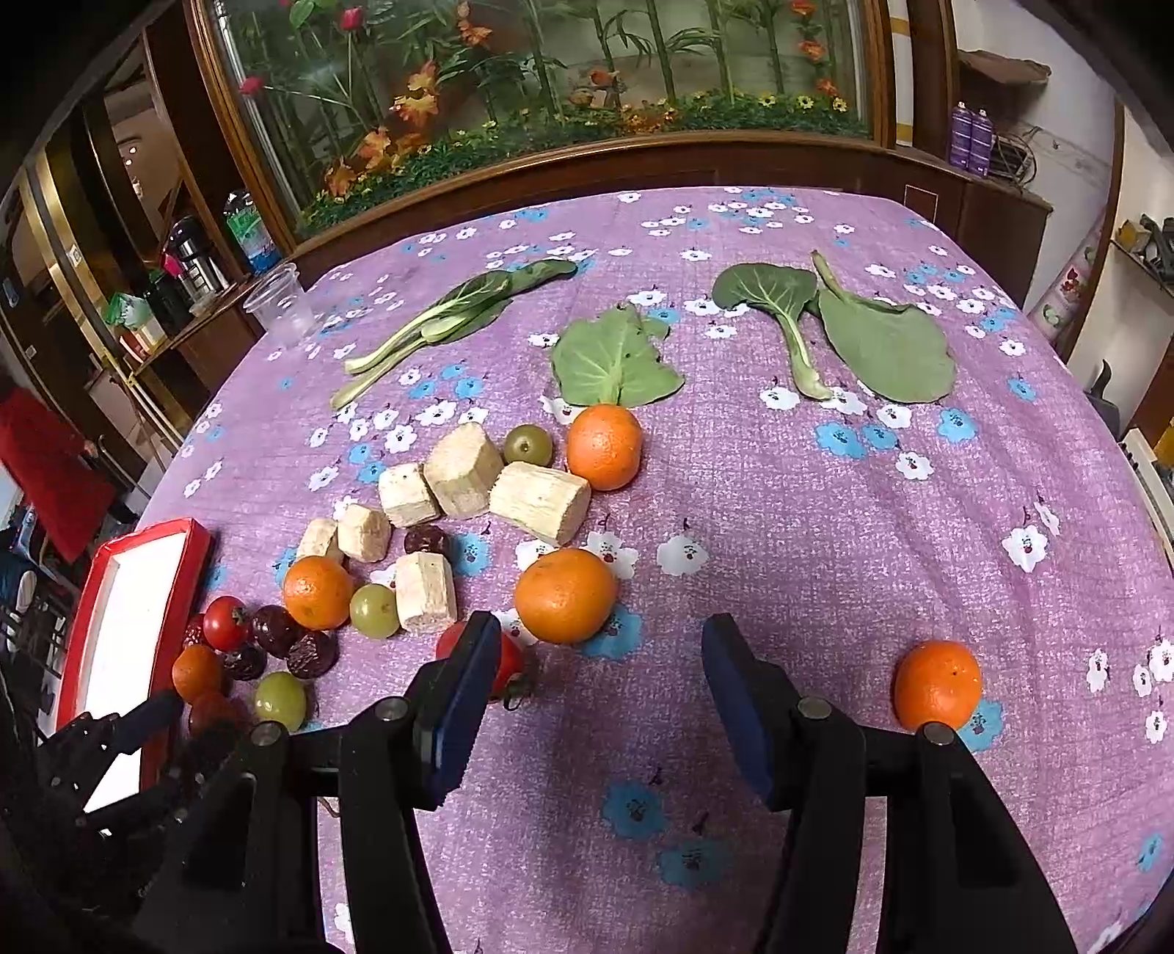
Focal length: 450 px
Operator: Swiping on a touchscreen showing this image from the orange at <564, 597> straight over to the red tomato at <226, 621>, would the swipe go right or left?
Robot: left
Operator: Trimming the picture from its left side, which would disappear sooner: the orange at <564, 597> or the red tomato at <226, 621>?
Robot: the red tomato
